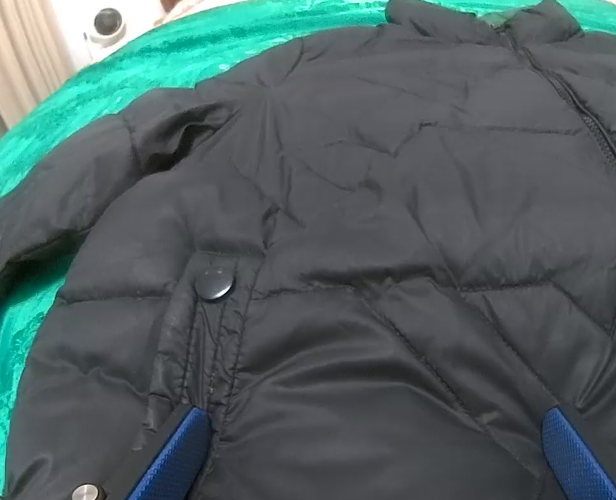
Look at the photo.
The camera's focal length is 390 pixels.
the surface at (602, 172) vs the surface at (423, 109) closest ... the surface at (602, 172)
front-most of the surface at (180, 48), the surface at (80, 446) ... the surface at (80, 446)
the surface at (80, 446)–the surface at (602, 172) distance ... 0.21 m
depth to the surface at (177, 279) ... 0.13 m
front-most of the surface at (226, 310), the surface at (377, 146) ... the surface at (226, 310)
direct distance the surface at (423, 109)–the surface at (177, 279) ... 0.14 m
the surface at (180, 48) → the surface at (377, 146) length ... 0.55 m
